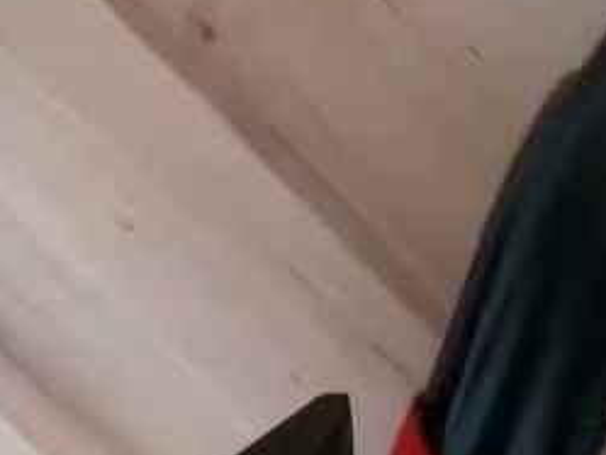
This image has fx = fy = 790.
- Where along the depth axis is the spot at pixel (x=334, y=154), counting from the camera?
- 13.0 centimetres
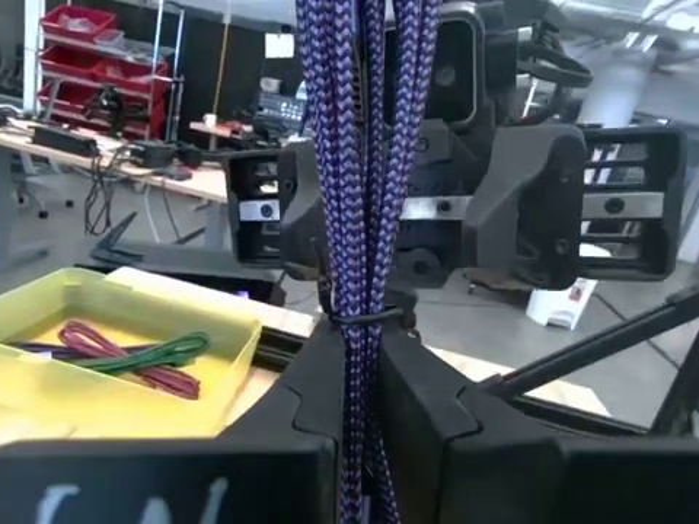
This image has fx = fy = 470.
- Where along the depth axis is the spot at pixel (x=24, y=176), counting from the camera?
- 315.4 centimetres
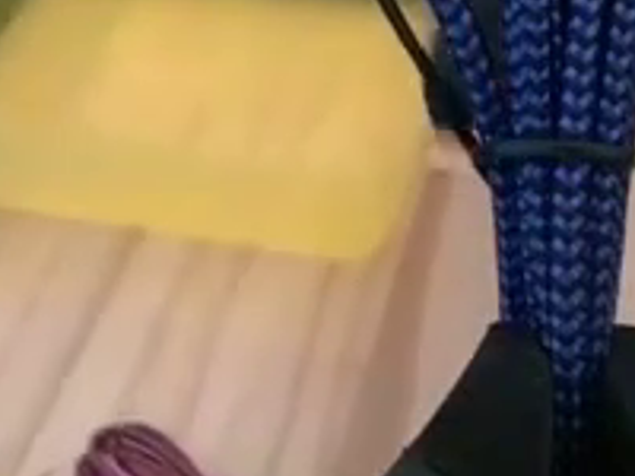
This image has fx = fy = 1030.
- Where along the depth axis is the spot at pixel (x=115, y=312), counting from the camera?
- 44.7 centimetres
